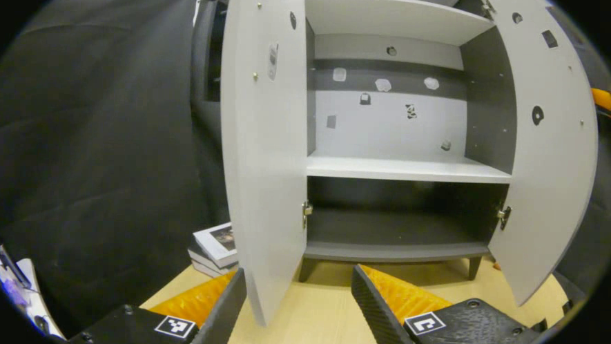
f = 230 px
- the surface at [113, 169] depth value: 57.5 centimeters
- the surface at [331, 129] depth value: 63.9 centimeters
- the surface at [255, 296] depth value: 19.9 centimeters
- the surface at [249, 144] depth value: 17.7 centimeters
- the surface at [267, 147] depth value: 21.6 centimeters
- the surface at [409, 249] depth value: 40.9 centimeters
